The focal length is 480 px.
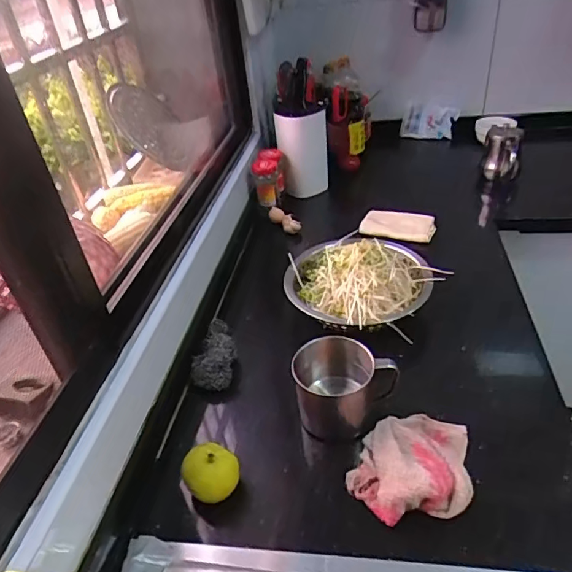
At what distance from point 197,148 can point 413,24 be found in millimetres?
729

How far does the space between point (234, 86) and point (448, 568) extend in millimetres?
1199

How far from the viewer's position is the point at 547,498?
0.601m

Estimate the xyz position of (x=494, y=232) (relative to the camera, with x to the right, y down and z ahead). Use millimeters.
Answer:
(513, -132, 1179)

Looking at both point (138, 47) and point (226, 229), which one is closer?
point (226, 229)

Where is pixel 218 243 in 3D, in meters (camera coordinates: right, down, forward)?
(-0.140, -0.088, 0.989)

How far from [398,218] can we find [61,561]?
3.168 feet

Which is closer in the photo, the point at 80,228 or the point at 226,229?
the point at 80,228

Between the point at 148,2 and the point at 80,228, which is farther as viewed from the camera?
the point at 148,2

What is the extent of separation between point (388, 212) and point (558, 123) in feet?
2.597

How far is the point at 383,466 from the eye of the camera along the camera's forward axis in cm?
61.3

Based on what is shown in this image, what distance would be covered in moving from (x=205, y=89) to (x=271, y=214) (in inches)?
14.87

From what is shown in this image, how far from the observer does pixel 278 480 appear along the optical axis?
0.649m

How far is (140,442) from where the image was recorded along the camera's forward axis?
0.690 meters

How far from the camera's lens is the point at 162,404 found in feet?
2.431

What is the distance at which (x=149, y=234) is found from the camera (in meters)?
0.860

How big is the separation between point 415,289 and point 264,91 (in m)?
0.907

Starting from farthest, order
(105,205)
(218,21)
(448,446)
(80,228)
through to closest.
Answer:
(218,21) > (105,205) > (80,228) > (448,446)

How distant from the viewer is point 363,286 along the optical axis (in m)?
0.823

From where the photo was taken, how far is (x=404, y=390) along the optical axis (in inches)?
31.76

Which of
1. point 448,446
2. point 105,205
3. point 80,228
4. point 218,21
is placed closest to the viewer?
point 448,446

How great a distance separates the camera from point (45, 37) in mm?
926

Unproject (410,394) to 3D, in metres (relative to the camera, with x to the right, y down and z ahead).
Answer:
(0.207, 0.182, 0.799)
